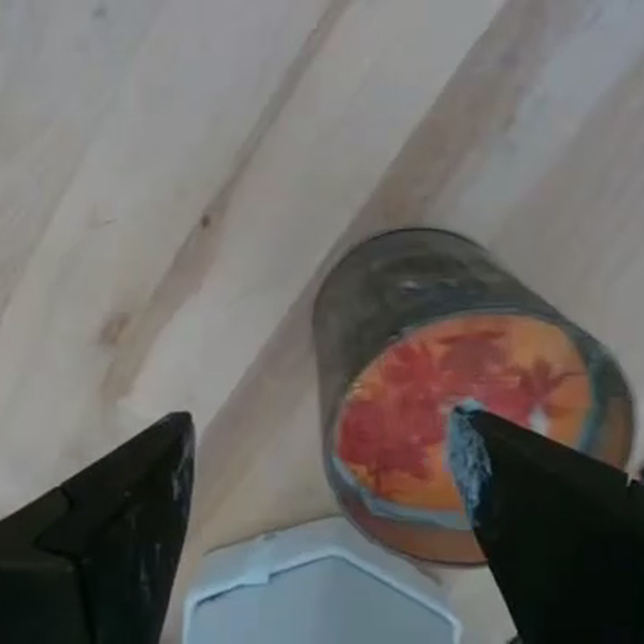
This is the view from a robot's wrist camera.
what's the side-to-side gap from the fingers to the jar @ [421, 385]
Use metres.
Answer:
0.029 m right
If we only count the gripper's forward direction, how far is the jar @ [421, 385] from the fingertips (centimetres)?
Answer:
3.4 cm
